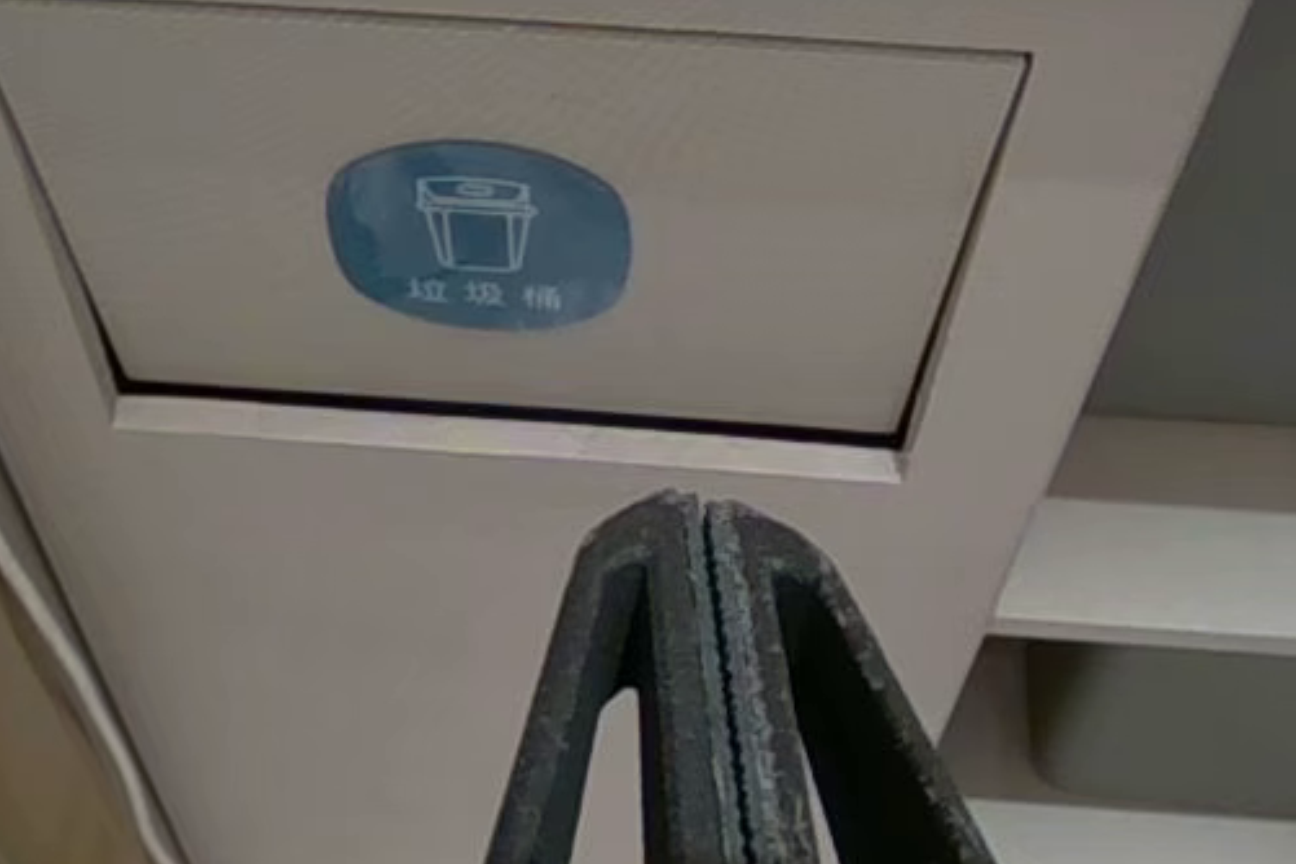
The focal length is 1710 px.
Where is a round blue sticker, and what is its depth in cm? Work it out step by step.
Location: (477, 228)
Opposite edges: (329, 235), (629, 235)
Span in the image = 629 - 329 = 300 px
Actual span ≈ 10.0 cm
Depth = focal length × actual span / span in the image = 1710 × 10.0 / 300 = 57.0 cm
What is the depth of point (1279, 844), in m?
1.136
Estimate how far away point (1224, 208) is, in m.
0.668
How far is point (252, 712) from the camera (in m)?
0.868
